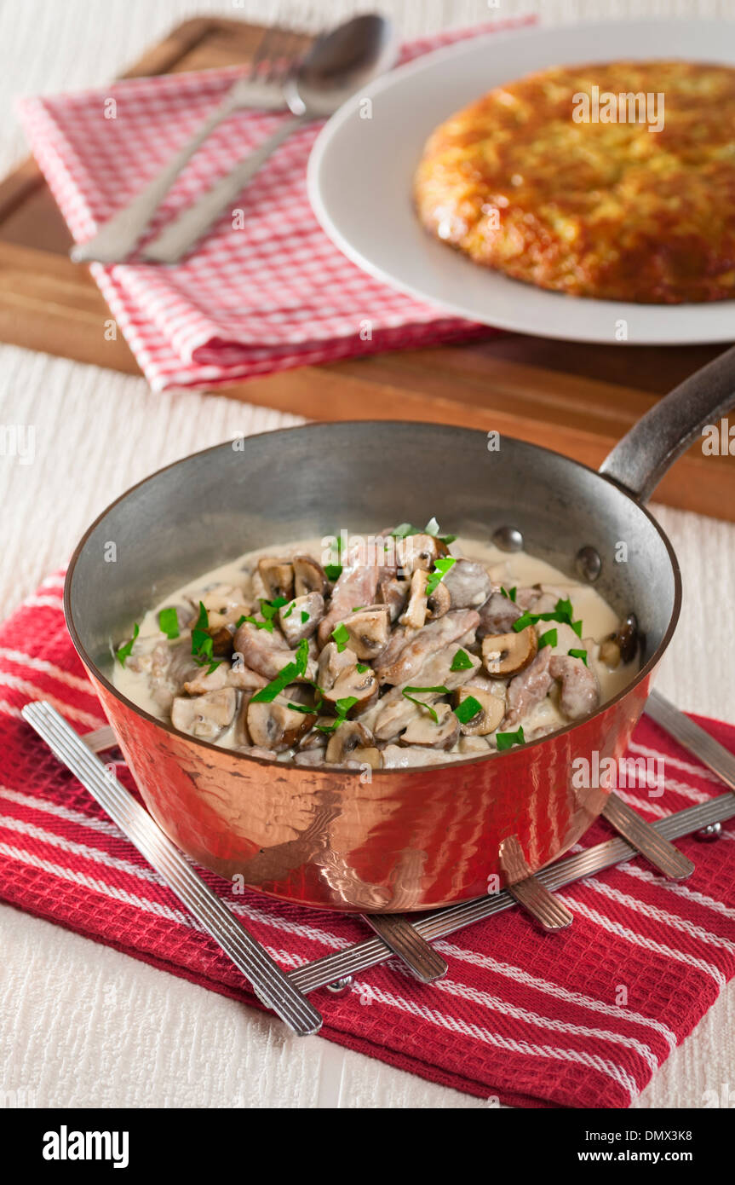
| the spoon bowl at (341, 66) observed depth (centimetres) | 89.6 |
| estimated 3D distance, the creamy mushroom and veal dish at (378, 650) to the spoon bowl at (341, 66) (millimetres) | 447 |
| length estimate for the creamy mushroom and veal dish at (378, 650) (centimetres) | 14.6 |
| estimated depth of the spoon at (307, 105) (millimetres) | 880 |
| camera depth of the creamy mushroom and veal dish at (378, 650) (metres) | 0.533 |
